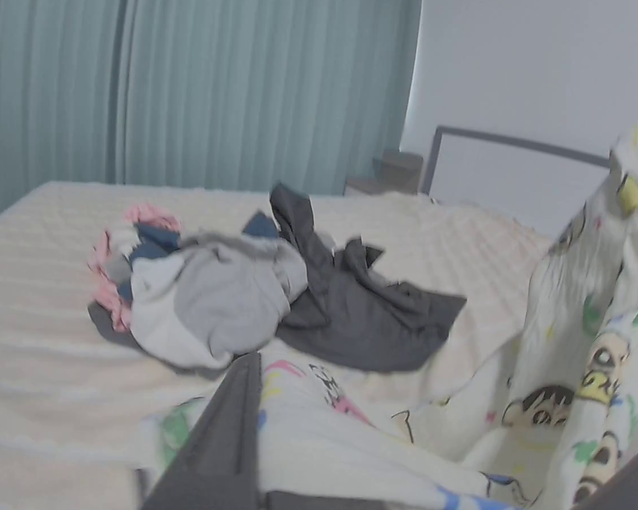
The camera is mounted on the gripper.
point (x=412, y=157) distance to camera	1.82m
point (x=126, y=263) distance to camera	0.36m
point (x=83, y=91) distance to camera	0.88m
point (x=439, y=34) distance to camera	1.48m
point (x=475, y=3) distance to camera	1.22m
point (x=413, y=9) distance to camera	1.51m
